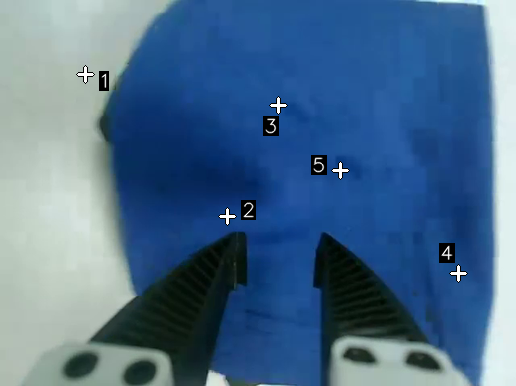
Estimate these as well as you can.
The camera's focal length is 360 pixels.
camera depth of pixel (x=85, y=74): 18.4 cm
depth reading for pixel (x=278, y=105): 17.3 cm
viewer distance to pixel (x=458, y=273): 21.8 cm
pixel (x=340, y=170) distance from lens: 19.3 cm
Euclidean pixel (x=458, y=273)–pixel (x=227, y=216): 14.4 cm
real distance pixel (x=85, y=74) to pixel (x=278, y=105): 9.9 cm
